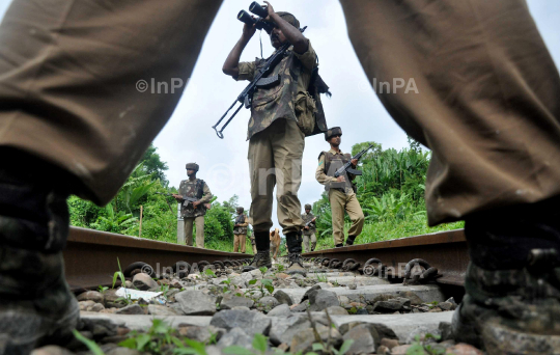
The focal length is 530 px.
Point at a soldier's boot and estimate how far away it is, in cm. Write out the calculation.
Location: (295, 253)
Edge pixels: (294, 231), (296, 273)
Apparent size = sqrt((296 - 294)^2 + (273 - 231)^2) = 42 px
Real size ≈ 25.8 cm
Distance = focal length * real size / apparent size = 530 * 25.8 / 42 = 325.6 cm
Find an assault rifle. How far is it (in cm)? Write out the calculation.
Location: (255, 85)
Edge pixels: (216, 133), (306, 26)
Apparent size = sqrt((306 - 216)^2 + (133 - 26)^2) = 140 px
Real size ≈ 92.2 cm
Distance = focal length * real size / apparent size = 530 * 92.2 / 140 = 349.0 cm
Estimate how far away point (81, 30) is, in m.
1.283
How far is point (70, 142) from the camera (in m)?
1.263
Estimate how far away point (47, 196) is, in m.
1.253
